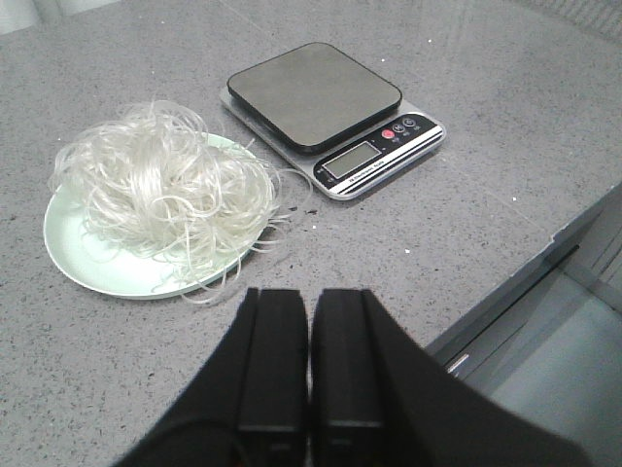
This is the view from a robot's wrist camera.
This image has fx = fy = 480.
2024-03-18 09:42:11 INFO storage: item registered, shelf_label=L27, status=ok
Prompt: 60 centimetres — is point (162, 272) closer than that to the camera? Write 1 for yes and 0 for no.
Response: 1

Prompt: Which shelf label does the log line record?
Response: L27

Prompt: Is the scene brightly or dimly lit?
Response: Brightly lit

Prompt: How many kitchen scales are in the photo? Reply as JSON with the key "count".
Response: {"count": 1}

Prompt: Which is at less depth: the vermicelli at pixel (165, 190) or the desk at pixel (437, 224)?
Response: The vermicelli.

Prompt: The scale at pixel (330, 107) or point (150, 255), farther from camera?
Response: The scale at pixel (330, 107).

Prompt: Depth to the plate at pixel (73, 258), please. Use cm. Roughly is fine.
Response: 37 centimetres.

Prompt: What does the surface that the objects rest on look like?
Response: It is a grey, speckled, stone-like countertop.

